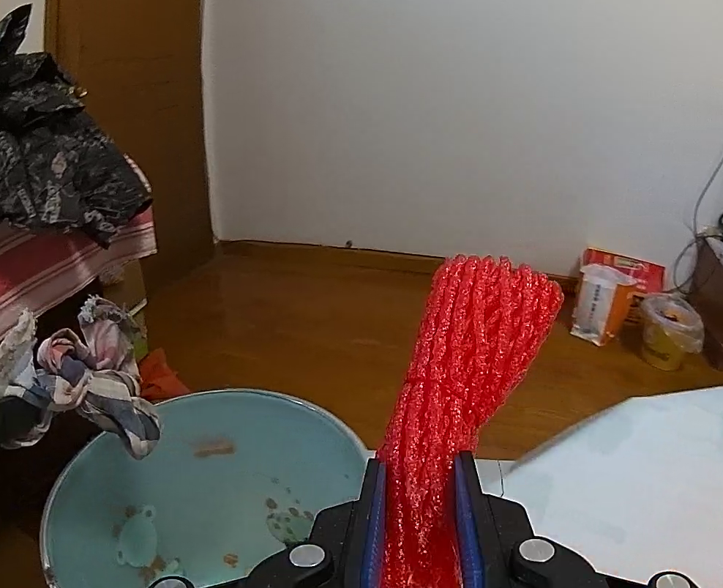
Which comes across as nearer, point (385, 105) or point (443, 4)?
point (443, 4)

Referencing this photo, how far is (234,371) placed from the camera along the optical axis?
4.677ft

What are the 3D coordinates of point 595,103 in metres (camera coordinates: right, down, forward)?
(0.920, -0.817, 1.558)

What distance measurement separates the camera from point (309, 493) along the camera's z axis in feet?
1.148

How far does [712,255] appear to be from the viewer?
1.435 metres

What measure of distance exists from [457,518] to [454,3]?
199.8cm

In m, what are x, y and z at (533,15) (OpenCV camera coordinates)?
(0.651, -1.169, 1.497)

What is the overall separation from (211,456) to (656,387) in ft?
4.702

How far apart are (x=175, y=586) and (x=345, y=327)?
5.301 feet

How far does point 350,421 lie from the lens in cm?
120.9

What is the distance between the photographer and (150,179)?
182.7 cm

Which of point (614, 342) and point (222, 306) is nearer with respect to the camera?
point (614, 342)

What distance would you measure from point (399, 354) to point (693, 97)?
1.619m

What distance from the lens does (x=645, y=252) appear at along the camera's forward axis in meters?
1.717

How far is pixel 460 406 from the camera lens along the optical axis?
0.396ft

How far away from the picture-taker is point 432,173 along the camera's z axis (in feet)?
6.395
